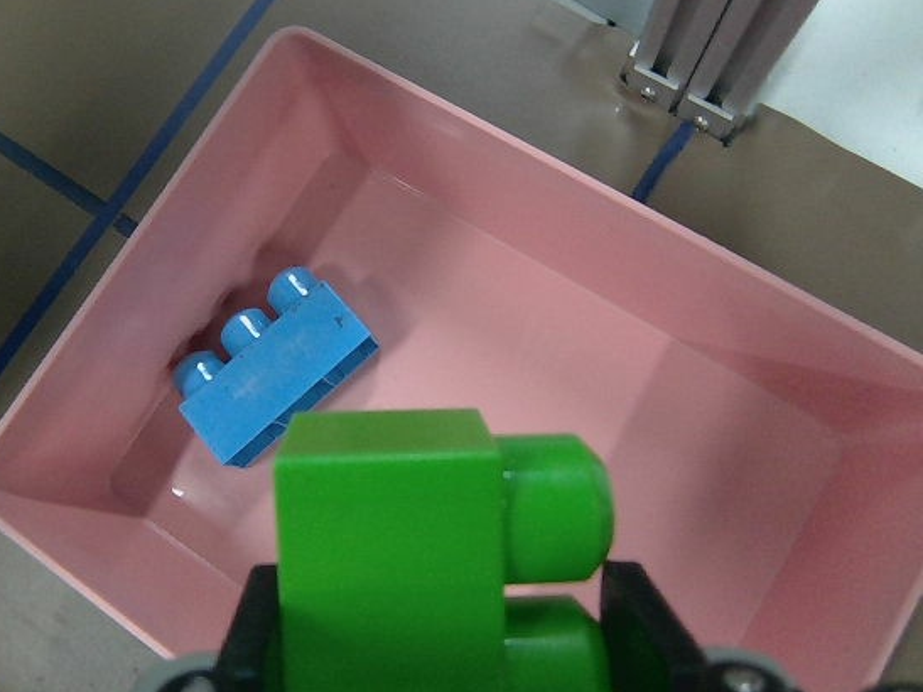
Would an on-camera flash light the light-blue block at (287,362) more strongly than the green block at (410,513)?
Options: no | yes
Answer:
no
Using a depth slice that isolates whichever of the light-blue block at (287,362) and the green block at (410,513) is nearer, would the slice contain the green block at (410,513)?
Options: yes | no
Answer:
yes
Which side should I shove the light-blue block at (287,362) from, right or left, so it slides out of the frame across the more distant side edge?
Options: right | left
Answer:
left
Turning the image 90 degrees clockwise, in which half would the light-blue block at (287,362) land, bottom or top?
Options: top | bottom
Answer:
top
